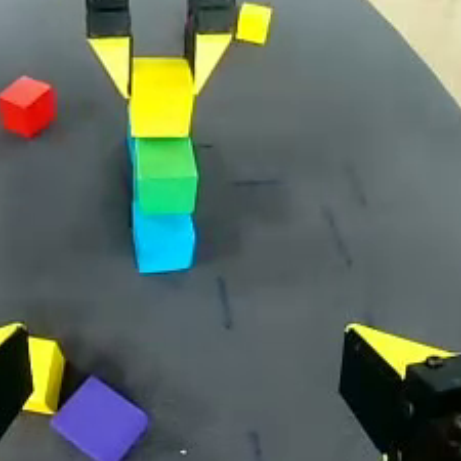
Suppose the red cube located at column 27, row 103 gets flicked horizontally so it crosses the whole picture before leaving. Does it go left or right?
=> Right.
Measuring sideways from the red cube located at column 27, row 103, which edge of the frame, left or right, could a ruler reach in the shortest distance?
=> Left.
